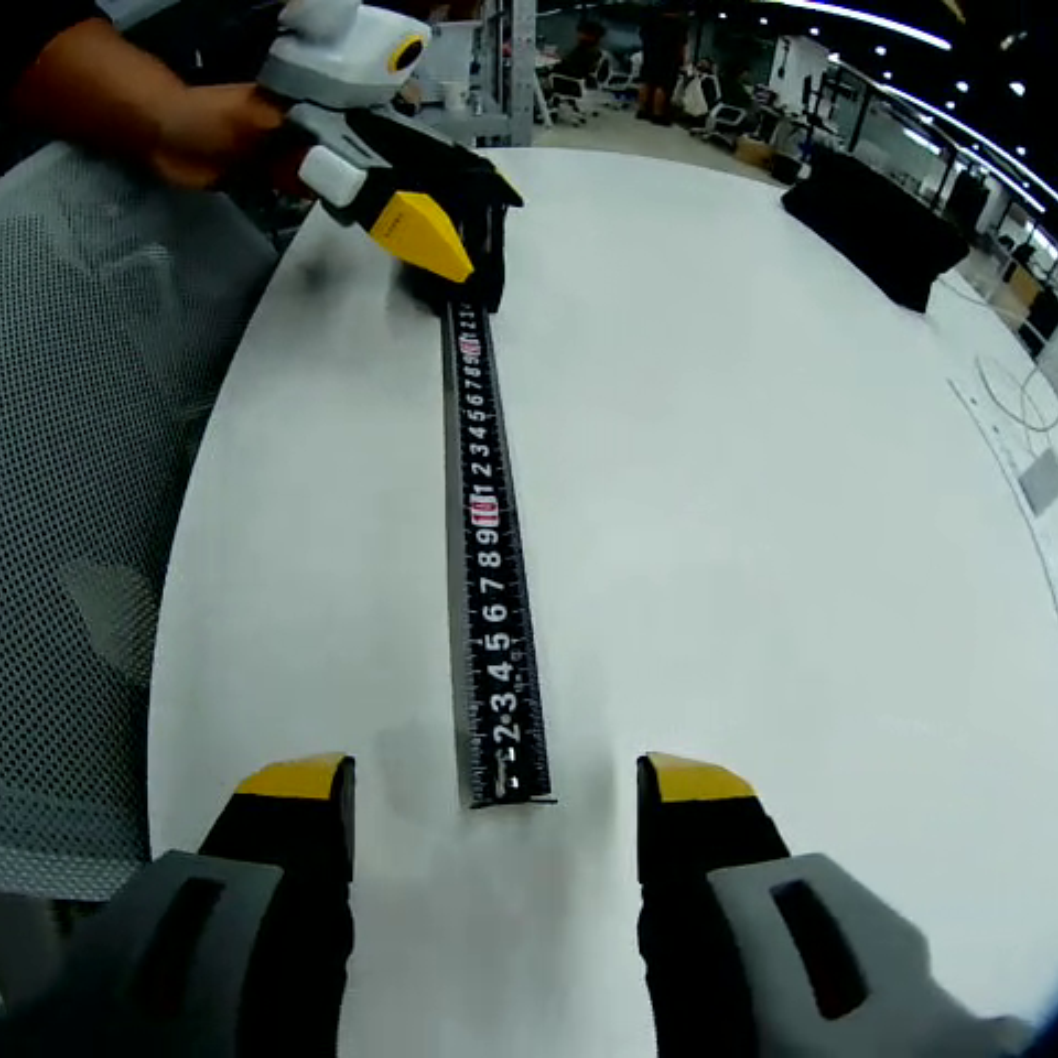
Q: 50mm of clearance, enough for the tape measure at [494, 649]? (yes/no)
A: yes
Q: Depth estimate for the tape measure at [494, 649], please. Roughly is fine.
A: roughly 14cm
